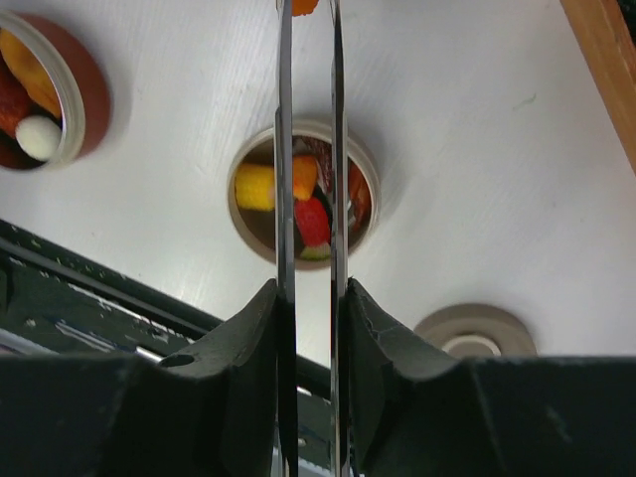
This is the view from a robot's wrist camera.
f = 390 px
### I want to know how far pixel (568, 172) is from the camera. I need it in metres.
roughly 0.286 metres

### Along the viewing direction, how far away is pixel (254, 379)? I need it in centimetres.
roughly 7.3 centimetres

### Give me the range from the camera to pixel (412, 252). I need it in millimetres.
roughly 338 millimetres

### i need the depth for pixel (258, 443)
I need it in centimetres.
roughly 7.9 centimetres

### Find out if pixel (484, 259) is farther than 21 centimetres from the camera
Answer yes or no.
yes

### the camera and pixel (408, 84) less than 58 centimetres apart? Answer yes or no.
yes

